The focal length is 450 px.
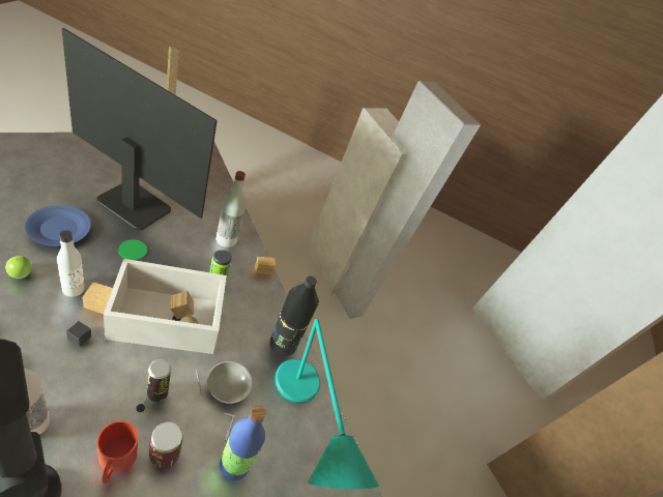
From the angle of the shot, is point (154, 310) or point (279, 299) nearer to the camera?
point (154, 310)

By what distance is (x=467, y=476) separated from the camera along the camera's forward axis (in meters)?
2.214

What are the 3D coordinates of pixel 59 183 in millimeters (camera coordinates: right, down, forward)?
(-971, -231, 1552)

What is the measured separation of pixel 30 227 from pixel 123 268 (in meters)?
0.400

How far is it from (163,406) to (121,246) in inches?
22.43

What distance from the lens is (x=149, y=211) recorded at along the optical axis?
62.30 inches

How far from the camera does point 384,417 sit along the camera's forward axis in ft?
7.496

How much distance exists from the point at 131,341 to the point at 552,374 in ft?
7.459

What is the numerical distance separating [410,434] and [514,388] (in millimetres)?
776

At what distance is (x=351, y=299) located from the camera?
259.8cm

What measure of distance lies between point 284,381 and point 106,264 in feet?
2.200

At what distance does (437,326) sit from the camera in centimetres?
282.6

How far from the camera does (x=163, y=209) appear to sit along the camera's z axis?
1.610 m

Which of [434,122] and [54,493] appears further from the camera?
[434,122]

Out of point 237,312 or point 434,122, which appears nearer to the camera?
point 237,312

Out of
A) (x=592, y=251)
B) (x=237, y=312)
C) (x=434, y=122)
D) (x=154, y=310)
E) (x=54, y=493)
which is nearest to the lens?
(x=54, y=493)

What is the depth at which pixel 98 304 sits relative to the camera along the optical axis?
1240 mm

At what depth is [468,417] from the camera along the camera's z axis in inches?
96.27

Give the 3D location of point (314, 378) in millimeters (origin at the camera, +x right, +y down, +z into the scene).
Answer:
(-52, 380, 1329)

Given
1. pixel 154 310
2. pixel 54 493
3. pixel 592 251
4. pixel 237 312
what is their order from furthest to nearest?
pixel 592 251, pixel 237 312, pixel 154 310, pixel 54 493

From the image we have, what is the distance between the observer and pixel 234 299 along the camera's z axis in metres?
1.451

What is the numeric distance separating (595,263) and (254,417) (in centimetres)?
204.1

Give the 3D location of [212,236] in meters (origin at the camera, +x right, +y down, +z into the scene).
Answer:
(-0.429, -0.043, 1.610)
